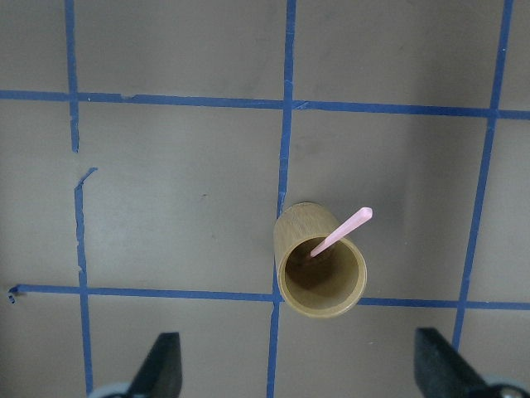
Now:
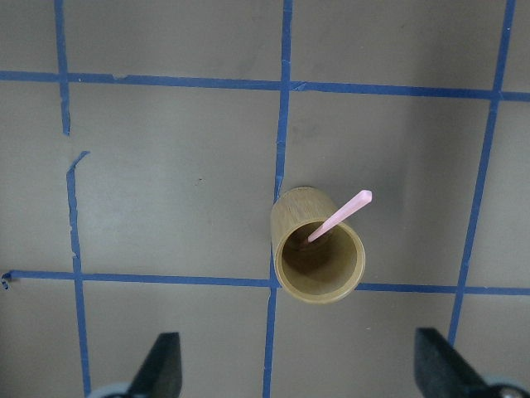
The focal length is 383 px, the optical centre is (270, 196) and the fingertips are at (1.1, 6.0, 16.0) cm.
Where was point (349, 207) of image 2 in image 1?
[350, 223]
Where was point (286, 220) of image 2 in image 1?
[288, 236]
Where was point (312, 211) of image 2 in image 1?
[314, 227]
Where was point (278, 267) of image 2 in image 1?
[281, 282]
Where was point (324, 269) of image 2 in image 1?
[326, 283]
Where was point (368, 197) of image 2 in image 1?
[369, 214]
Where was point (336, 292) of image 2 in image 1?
[338, 306]
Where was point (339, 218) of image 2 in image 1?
[341, 234]
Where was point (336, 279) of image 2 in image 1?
[338, 294]
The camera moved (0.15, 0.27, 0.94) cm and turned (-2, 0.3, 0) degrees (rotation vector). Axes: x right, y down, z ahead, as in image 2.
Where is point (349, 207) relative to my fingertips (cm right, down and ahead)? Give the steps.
Same point in image 1: (350, 223)
Lens distortion: small
With the camera's turn undone = (350, 223) rotated by (2, -0.3, 0) degrees = (348, 210)
Parallax in y = 210 - 207 = 3 px, too small to triangulate
Depth by eye: about 26.1 cm
Right of the camera = (x - centre x) * depth / focal length = (349 - 270) * 26.1 / 383 = 5.4 cm
Down from the camera = (y - centre y) * depth / focal length = (207 - 196) * 26.1 / 383 = 0.7 cm
From the fingertips = (right, down, depth) - fingertips = (5.4, 0.7, 26.1) - (1.1, 6.0, 16.0) = (4.3, -5.3, 10.1) cm
Would the fingertips close on that exact spot? no
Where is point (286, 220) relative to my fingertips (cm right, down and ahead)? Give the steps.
Same point in image 1: (288, 236)
Lens distortion: small
With the camera's turn undone = (288, 236) rotated by (2, -0.3, 0) degrees = (286, 223)
Parallax in y = 223 - 220 = 3 px, too small to triangulate
Depth by eye: about 35.7 cm
Right of the camera = (x - centre x) * depth / focal length = (286 - 270) * 35.7 / 383 = 1.5 cm
Down from the camera = (y - centre y) * depth / focal length = (220 - 196) * 35.7 / 383 = 2.2 cm
From the fingertips = (right, down, depth) - fingertips = (1.5, 2.2, 35.7) - (1.1, 6.0, 16.0) = (0.4, -3.8, 19.7) cm
Would the fingertips close on that exact spot? no
